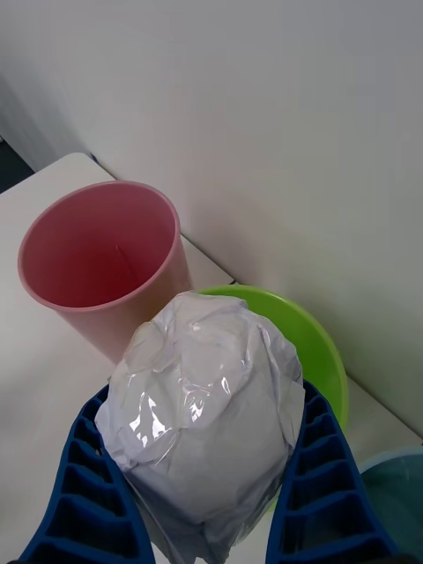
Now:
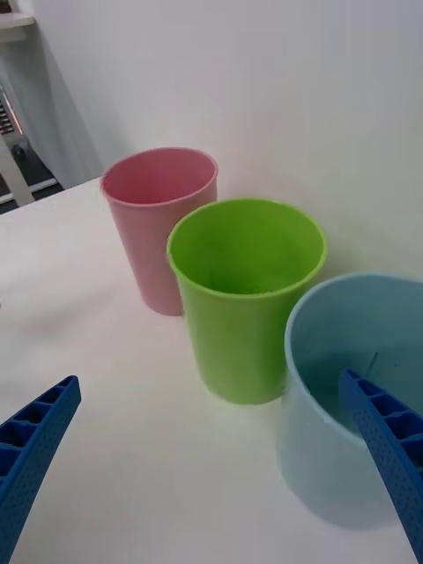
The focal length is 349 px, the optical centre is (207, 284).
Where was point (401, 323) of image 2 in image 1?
out of view
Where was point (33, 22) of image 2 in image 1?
out of view
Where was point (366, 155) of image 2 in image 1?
[391, 223]
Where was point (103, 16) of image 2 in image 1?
out of view
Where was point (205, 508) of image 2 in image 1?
out of view
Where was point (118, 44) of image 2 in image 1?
out of view
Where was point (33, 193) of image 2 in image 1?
out of view
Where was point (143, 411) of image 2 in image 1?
hidden
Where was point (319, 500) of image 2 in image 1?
out of view
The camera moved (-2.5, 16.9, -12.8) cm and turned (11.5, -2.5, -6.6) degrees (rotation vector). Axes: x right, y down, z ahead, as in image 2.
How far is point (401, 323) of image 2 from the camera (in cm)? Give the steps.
In image 1: out of view, so can't triangulate
Estimated depth ≈ 32.8 cm
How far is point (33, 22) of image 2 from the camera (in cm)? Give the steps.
In image 1: out of view, so can't triangulate
Estimated depth ≈ 124.8 cm
